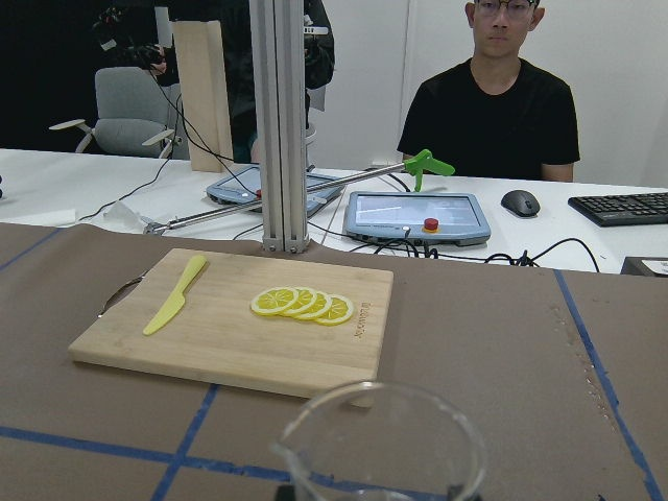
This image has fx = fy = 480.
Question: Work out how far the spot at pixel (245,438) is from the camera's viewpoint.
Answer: 43.6 centimeters

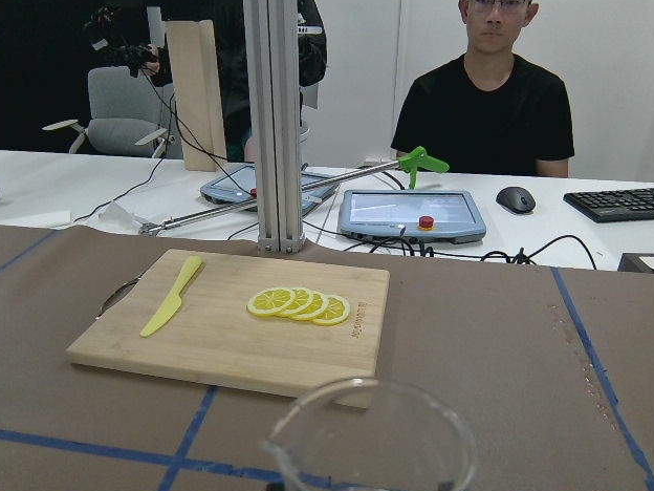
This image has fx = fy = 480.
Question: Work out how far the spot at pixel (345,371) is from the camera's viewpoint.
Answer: 49.2 centimeters

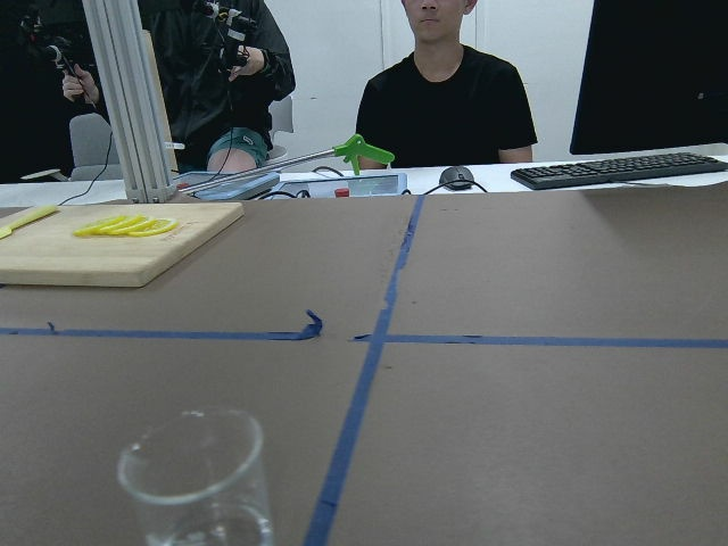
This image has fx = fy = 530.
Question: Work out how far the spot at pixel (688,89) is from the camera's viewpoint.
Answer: 72.5 centimeters

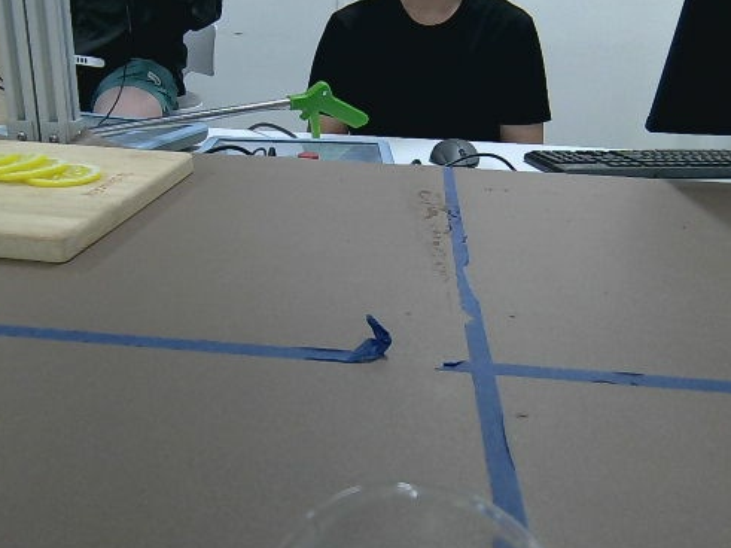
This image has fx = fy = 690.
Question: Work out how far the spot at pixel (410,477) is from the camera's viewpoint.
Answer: 24.2 centimeters

